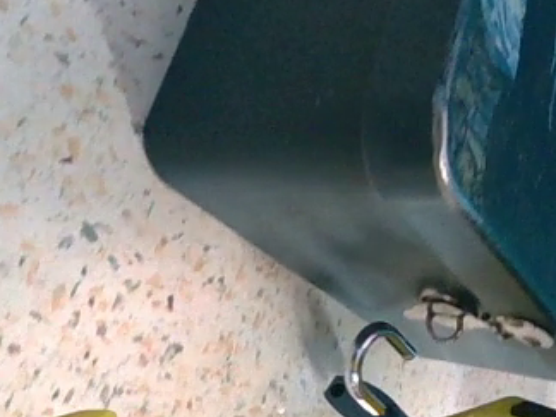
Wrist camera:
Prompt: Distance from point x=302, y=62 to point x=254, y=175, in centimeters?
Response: around 2.4 centimeters

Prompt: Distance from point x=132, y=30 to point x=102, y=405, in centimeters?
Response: around 8.4 centimeters

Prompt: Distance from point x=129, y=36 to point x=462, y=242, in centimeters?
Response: around 8.5 centimeters

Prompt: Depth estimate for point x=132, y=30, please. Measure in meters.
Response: around 0.150 meters

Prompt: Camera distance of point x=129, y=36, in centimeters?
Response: around 14.9 centimeters

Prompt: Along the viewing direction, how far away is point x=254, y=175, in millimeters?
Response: around 134 millimeters

